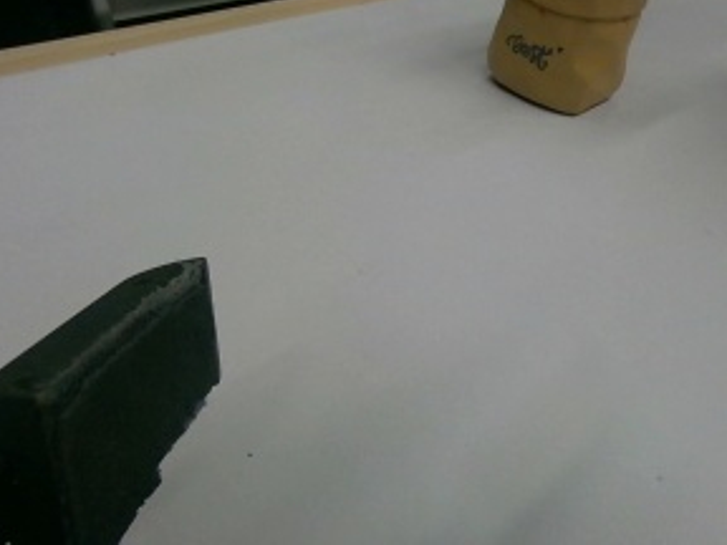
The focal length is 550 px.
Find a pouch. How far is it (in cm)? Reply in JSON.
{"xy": [569, 46], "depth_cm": 30.6}
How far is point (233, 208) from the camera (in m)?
0.24
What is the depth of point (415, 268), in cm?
22.3
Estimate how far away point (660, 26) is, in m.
0.48
